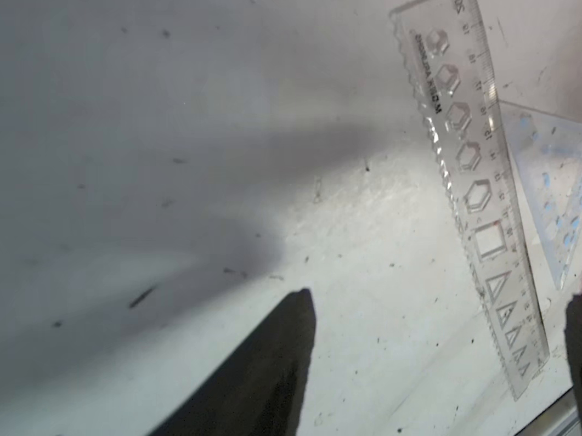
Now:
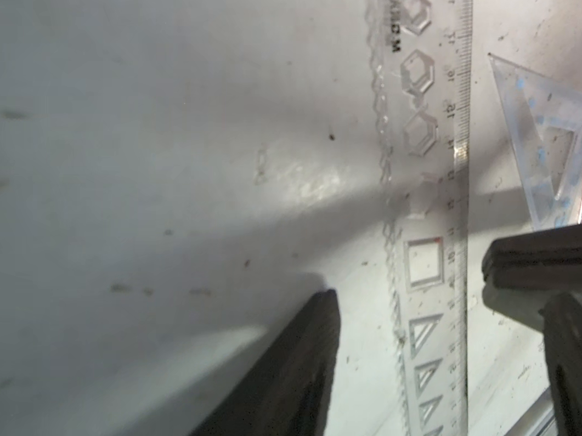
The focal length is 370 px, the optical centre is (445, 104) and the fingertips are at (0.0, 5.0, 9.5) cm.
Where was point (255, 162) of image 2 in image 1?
[314, 188]
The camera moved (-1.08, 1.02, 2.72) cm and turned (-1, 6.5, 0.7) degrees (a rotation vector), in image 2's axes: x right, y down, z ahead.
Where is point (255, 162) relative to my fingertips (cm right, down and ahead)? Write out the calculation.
In image 1: (314, 188)
Lens distortion: small, but non-square pixels can throw off triangulation
Depth ≈ 7.6 cm
Right of the camera = (x − centre x) × depth / focal length = (255 − 445) × 7.6 / 370 = -3.9 cm
Down from the camera = (y − centre y) × depth / focal length = (162 − 104) × 7.6 / 370 = 1.2 cm
From the fingertips = (right, down, depth) − fingertips = (-3.9, 1.2, 7.6) − (0.0, 5.0, 9.5) = (-3.9, -3.8, -1.9) cm
Would closing now pinch that exact spot? no
